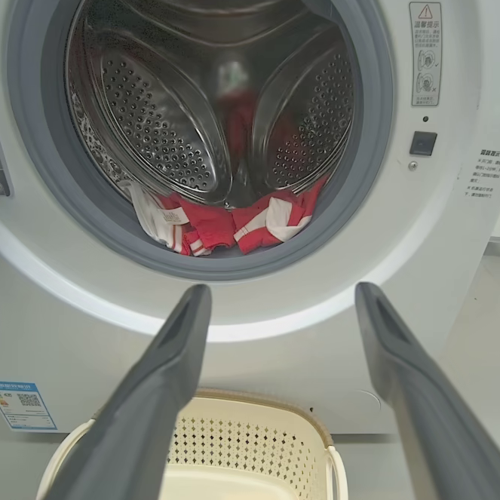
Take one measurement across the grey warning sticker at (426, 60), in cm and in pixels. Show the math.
Actual size: about 7.8 cm
Opposite edges: (425, 1), (427, 106)
Size in pixels = sqrt((427 - 425)^2 + (106 - 1)^2) = 105 px
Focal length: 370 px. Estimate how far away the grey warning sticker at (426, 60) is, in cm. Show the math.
Depth = focal length * actual size / size in pixels = 370 * 7.8 / 105 = 27.5 cm
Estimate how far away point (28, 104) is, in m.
0.290
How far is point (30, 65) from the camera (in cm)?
27.6
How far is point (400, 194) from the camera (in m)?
0.349
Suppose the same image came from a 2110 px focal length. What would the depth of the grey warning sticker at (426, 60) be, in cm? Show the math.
Depth = focal length * actual size / size in pixels = 2110 * 7.8 / 105 = 156.7 cm
